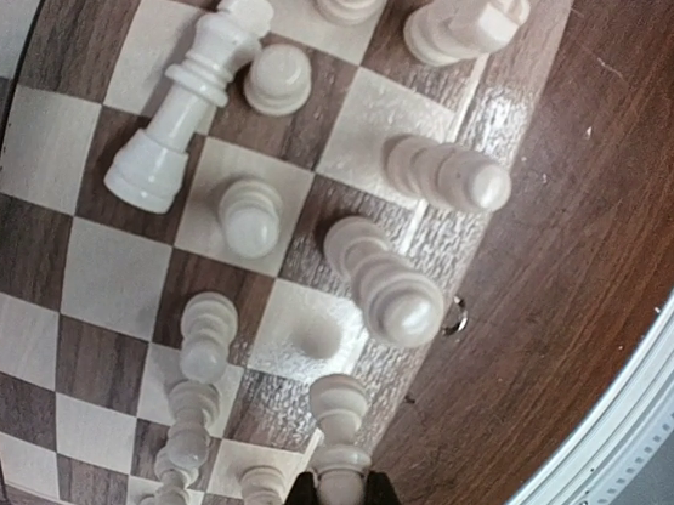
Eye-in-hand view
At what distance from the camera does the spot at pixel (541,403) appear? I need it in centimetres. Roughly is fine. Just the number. 18
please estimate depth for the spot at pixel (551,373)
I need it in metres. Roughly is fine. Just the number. 0.18
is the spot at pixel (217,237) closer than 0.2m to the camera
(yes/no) Yes
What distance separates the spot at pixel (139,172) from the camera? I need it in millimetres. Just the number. 81
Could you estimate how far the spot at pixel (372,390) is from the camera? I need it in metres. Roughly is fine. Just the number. 0.13
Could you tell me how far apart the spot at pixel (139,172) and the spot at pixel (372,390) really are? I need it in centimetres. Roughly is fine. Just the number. 10
